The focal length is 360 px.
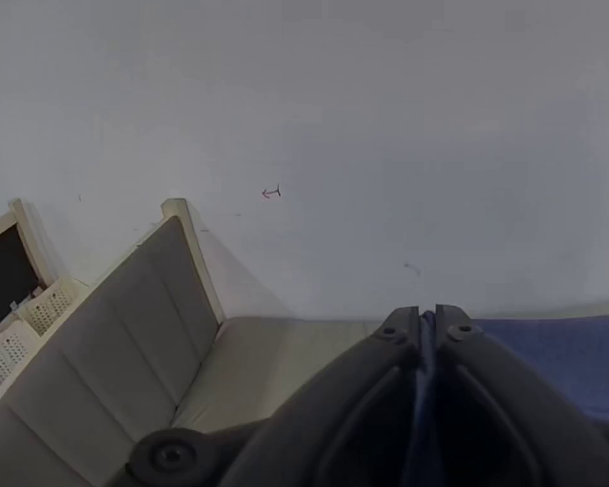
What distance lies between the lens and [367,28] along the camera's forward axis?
24.81 inches

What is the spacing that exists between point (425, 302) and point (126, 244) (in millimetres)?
947

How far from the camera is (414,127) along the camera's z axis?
71.0 centimetres

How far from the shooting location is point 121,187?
103.5 cm

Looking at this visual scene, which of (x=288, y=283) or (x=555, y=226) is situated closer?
(x=555, y=226)

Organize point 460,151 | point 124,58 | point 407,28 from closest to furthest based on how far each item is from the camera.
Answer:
point 407,28
point 460,151
point 124,58

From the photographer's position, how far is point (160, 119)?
0.879m

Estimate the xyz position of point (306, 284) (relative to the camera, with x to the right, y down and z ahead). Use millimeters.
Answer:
(3, 112, 1009)

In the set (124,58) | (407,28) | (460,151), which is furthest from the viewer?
(124,58)

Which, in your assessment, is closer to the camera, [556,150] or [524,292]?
[556,150]

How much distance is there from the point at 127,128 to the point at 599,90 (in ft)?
3.947

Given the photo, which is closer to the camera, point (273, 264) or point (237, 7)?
point (237, 7)

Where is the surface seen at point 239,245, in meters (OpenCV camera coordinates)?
(-0.179, 0.010, 1.003)

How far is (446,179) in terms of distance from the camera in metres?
0.751

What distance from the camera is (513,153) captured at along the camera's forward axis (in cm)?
67.4

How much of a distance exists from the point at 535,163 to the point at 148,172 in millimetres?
1005

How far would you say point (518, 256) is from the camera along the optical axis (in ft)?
2.627

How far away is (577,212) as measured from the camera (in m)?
0.699

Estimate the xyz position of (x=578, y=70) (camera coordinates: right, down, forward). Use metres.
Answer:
(0.560, -0.353, 0.533)

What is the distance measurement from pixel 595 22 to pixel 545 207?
0.457 m

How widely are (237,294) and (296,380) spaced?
1.089ft

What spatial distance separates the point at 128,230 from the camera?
111.4cm

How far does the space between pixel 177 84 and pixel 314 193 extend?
435 mm
